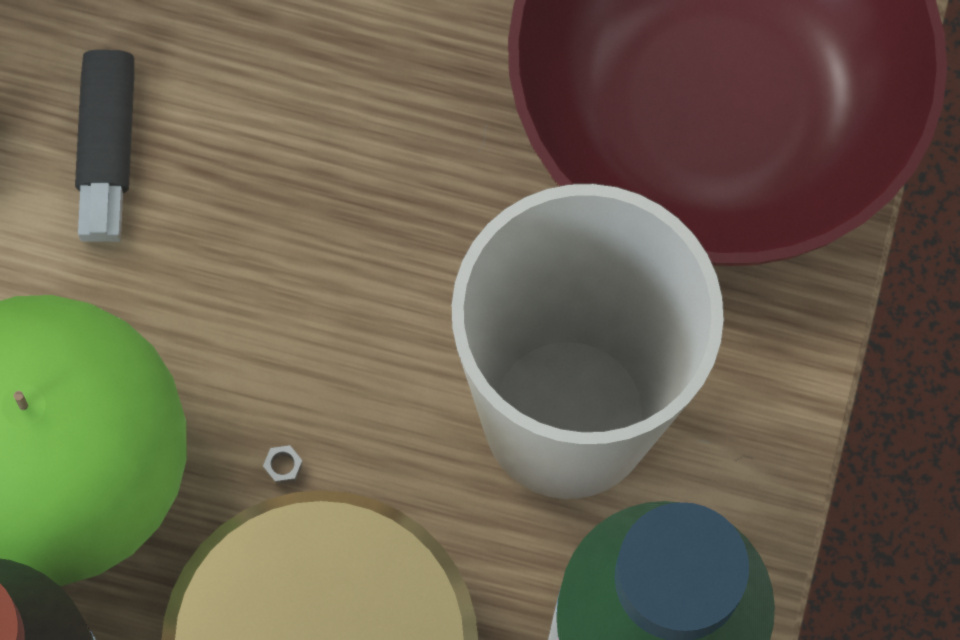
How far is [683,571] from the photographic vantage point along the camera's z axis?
0.681 metres

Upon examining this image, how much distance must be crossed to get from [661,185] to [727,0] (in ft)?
0.203

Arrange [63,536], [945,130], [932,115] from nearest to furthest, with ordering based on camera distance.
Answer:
[63,536] → [932,115] → [945,130]

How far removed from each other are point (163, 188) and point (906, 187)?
32.38 inches

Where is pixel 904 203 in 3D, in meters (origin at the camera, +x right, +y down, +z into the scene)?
(0.231, -0.063, 1.619)

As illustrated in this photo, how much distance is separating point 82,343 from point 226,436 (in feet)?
0.248

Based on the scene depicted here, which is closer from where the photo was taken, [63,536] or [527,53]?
[63,536]

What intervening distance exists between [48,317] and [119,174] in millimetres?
81

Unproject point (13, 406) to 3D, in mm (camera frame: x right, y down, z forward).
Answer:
(-121, 22, 772)

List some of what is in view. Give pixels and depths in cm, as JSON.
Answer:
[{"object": "bowl", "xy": [734, 109], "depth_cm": 87.4}, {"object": "bottle", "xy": [665, 579], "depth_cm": 68.0}]

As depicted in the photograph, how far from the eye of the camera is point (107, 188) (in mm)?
855

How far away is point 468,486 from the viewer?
0.843 m

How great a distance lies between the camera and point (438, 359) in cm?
85.4

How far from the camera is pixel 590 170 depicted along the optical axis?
0.858 m

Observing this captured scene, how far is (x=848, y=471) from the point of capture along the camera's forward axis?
157.5 centimetres

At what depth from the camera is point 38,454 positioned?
30.31 inches

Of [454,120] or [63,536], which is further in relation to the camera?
[454,120]

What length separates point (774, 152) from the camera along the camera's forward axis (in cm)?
87.0
